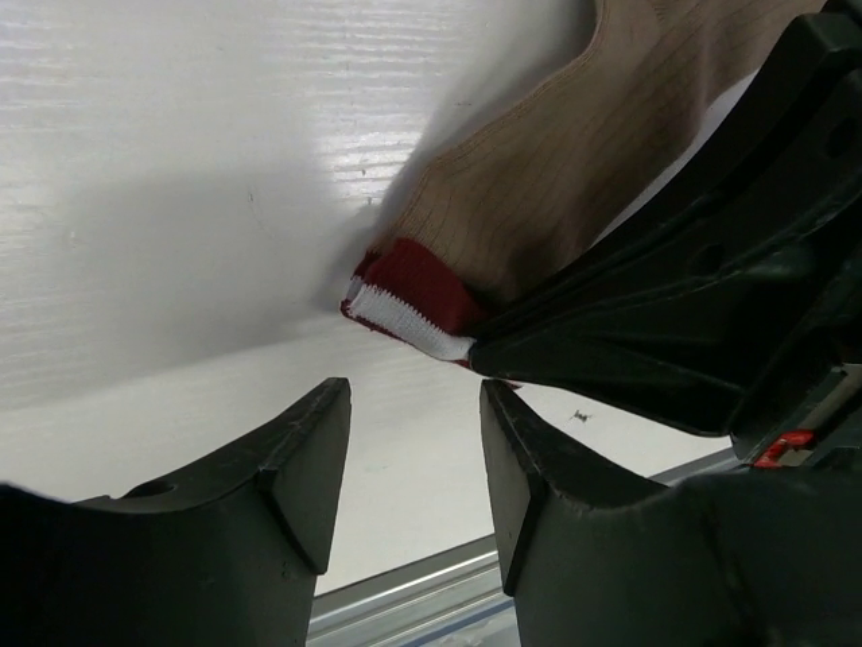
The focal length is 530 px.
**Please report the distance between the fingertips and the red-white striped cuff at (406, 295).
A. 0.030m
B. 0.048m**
A

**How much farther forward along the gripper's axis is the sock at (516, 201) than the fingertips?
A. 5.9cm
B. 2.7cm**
A

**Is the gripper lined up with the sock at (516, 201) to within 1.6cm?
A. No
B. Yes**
A

